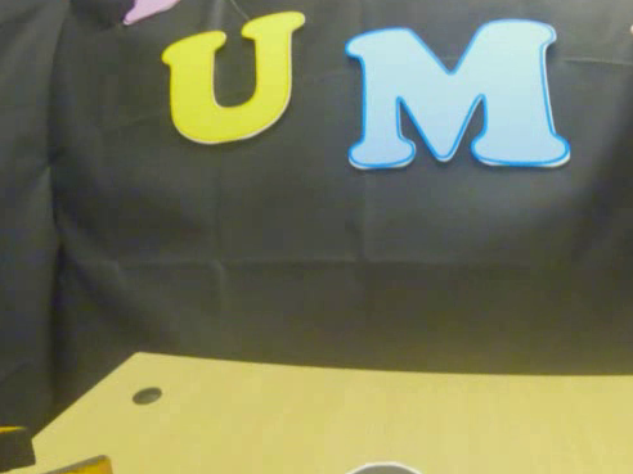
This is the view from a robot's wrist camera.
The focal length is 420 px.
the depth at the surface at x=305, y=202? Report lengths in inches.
About 29.4 inches
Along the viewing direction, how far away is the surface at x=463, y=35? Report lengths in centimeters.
About 61.3 centimeters
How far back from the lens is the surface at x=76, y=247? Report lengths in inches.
About 37.4 inches
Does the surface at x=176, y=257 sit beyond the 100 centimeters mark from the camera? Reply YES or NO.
NO
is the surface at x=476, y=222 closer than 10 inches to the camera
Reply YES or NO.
NO
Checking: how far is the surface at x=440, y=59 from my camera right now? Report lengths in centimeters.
About 63.4 centimeters
